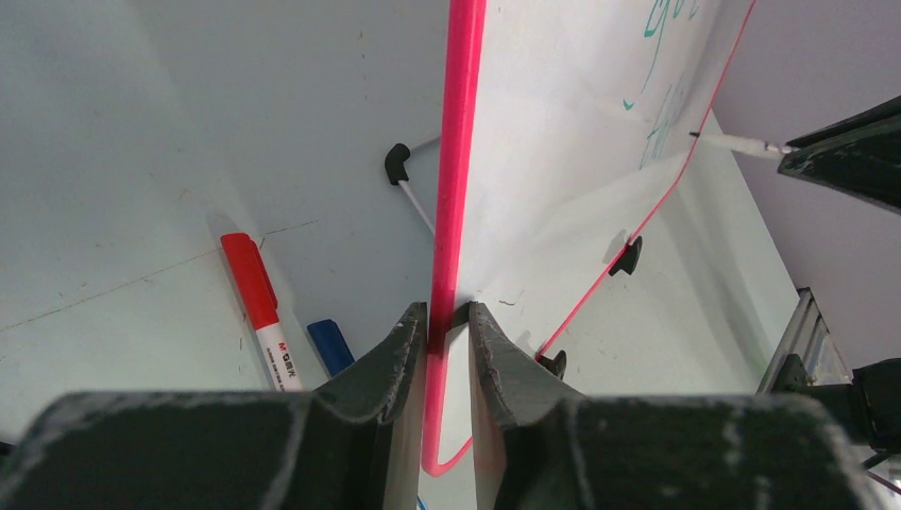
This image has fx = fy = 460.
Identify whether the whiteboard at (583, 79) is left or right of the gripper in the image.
right
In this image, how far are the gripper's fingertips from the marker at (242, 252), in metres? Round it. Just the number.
0.10
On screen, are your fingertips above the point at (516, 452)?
yes
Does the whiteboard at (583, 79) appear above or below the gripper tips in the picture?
above
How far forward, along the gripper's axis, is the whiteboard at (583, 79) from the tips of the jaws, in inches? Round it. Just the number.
2
